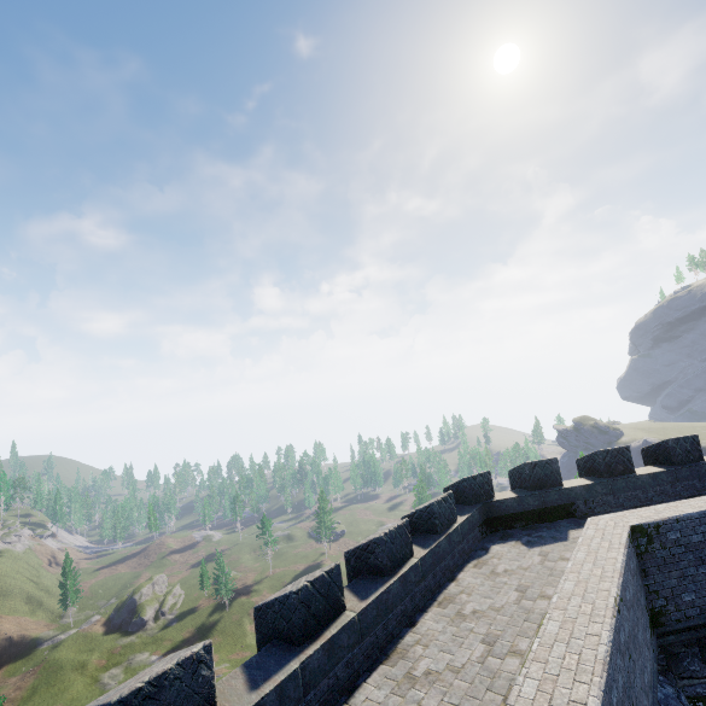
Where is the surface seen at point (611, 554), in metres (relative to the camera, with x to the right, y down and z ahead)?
(5.67, 4.48, 8.67)

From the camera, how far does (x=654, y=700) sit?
25.3 ft

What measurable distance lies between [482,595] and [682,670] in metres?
5.66

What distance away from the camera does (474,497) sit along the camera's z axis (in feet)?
45.0

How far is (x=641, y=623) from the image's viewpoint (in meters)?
8.46

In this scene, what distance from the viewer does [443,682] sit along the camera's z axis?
6.84 meters

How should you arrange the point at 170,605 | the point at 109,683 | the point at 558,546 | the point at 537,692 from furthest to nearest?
the point at 170,605 → the point at 109,683 → the point at 558,546 → the point at 537,692

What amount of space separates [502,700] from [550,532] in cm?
783

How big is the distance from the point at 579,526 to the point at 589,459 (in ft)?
10.7

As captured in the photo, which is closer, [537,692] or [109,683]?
[537,692]

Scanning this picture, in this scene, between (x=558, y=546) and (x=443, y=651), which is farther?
(x=558, y=546)

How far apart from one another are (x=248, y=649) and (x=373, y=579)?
6574 centimetres

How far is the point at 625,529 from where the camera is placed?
9.94 meters

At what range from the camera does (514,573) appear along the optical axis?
34.4 ft

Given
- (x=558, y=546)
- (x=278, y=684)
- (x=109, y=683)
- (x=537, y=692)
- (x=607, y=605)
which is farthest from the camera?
(x=109, y=683)

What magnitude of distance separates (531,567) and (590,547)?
2151mm

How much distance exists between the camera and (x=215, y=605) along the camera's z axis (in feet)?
228

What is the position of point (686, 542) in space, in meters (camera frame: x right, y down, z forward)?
(8.64, 4.98, 10.30)

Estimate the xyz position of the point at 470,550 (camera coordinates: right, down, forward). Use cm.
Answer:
(362, 623, 1211)

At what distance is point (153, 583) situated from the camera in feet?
241

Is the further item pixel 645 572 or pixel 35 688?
pixel 35 688

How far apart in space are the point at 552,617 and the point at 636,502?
1060 cm

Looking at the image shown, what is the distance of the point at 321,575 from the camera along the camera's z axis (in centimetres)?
732
